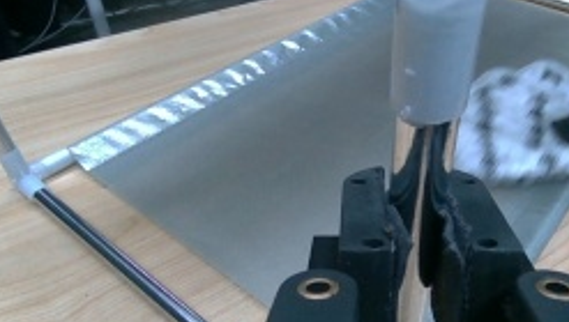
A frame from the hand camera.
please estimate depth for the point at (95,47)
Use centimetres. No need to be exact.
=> 45 cm.
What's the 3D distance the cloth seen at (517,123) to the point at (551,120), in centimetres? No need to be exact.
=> 2 cm.
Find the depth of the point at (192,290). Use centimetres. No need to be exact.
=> 25 cm.
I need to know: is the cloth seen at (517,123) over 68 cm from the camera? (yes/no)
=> No.
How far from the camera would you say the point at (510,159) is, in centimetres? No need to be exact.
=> 29 cm.
